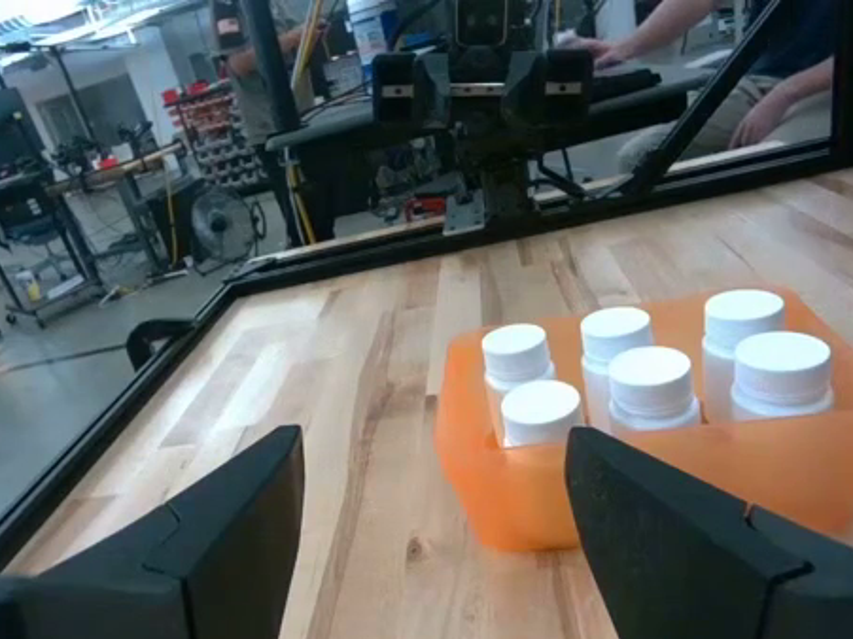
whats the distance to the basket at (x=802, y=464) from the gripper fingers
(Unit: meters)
approx 0.204m

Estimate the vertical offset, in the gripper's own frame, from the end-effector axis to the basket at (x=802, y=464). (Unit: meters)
down: 0.069m

